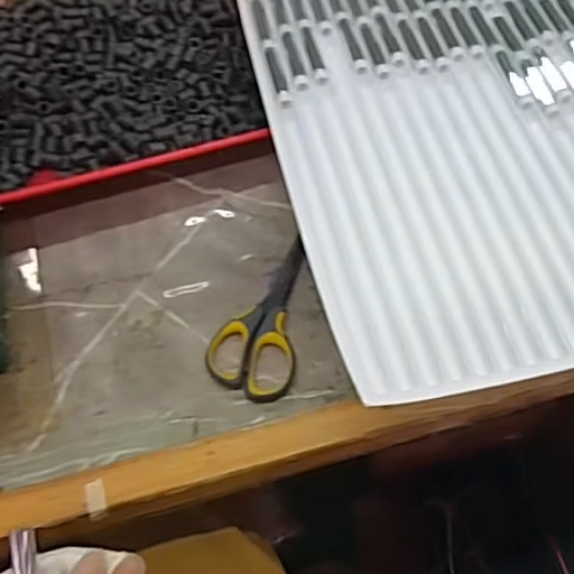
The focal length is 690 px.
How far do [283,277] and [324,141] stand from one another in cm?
11.1

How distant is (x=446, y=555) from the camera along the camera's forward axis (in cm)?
105.4

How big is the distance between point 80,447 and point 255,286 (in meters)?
0.17

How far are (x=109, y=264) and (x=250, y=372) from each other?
15.7 centimetres

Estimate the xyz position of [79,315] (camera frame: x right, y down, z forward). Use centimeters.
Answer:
(-15.2, 2.1, 54.8)

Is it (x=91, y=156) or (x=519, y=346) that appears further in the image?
(x=91, y=156)

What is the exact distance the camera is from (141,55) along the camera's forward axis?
2.120ft

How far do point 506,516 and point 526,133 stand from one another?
690 mm

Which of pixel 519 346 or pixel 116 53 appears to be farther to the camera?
pixel 116 53

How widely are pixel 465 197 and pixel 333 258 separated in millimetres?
116

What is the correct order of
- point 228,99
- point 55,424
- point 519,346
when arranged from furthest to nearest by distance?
point 228,99, point 55,424, point 519,346

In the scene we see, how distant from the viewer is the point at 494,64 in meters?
0.57

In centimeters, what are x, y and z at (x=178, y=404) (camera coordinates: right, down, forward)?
(-7.3, 8.2, 50.4)

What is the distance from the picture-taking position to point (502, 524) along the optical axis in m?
1.02

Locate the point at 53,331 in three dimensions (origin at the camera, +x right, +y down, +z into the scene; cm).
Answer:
(-16.9, 3.2, 54.1)

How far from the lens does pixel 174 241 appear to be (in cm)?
58.2

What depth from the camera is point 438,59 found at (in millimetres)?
577

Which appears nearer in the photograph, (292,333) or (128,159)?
(292,333)

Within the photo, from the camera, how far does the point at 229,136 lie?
1.984 ft

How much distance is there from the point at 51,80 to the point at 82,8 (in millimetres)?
80

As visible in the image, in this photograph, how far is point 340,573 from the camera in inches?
43.04

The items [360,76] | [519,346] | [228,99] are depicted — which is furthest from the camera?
[228,99]

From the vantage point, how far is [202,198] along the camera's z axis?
23.80 inches
